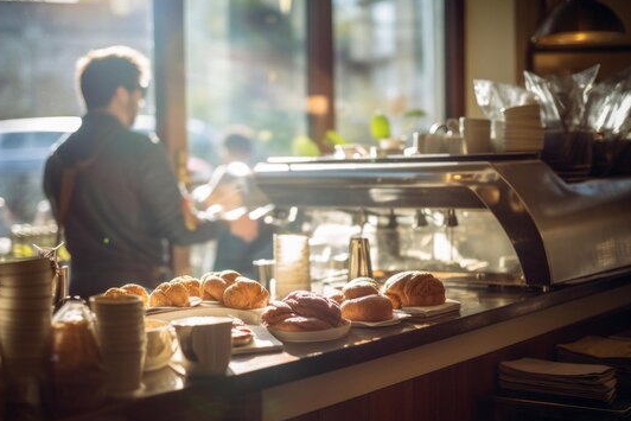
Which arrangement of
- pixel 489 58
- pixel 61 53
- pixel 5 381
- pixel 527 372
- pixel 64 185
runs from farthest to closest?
pixel 489 58 > pixel 61 53 > pixel 64 185 > pixel 527 372 > pixel 5 381

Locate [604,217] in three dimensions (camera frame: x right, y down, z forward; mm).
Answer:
(996, 25, 3004)

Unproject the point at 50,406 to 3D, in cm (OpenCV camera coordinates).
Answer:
(-46, 34, 148)

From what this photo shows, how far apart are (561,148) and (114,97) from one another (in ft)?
5.56

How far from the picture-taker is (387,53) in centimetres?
555

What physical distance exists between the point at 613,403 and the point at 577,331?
0.63 meters

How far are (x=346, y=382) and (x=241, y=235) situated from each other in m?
2.00

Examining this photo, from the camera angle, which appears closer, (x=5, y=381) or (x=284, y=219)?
(x=5, y=381)

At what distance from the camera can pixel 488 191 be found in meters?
2.61

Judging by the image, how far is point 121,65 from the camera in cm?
340

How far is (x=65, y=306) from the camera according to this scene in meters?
1.62

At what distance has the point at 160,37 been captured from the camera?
14.7 feet

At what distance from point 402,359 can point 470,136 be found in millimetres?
1034

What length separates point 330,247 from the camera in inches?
130

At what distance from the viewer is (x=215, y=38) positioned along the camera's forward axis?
4741 mm

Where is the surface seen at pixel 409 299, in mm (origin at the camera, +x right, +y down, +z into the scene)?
(256, 241, 2350)

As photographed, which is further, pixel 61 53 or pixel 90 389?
pixel 61 53

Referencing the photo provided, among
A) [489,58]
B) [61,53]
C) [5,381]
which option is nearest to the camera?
[5,381]

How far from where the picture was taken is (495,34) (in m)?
5.38

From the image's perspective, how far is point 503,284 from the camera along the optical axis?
2.80 m

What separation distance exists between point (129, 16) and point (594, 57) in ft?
9.23

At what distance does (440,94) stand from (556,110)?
2.46 metres

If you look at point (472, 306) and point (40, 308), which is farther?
point (472, 306)
